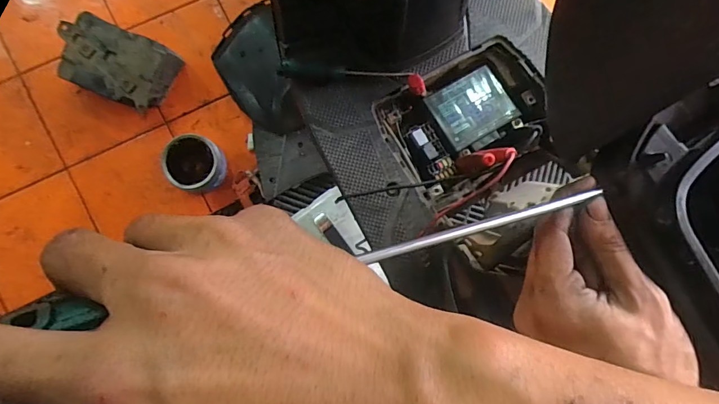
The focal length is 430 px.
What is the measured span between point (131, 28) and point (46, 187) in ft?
1.182

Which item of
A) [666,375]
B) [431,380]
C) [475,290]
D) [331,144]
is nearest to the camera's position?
[431,380]

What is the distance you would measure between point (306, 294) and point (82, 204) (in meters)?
0.893

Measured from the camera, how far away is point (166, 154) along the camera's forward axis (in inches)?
30.09

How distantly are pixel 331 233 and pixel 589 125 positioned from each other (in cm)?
53.1

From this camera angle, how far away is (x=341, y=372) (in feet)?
0.387

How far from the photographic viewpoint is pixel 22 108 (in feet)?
2.932

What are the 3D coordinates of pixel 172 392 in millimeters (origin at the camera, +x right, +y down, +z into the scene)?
(-45, 46, 105)

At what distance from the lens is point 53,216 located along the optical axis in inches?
32.29

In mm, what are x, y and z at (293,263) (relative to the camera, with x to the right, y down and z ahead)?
(-20, 19, 133)

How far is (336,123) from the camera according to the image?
573 millimetres

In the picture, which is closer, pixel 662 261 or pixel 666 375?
pixel 666 375

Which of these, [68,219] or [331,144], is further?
[68,219]

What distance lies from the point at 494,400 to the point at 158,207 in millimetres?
851

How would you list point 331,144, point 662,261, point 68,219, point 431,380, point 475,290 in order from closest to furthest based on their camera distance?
1. point 431,380
2. point 662,261
3. point 475,290
4. point 331,144
5. point 68,219

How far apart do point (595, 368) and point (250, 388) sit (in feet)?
0.322

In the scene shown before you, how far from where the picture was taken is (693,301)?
24.1cm

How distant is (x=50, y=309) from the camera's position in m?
0.140

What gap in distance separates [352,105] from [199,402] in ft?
1.642

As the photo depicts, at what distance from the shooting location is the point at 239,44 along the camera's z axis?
84.0 cm

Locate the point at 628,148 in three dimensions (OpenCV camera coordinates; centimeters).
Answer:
(16.6, -3.3, 26.3)

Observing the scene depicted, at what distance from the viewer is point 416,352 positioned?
0.408 feet
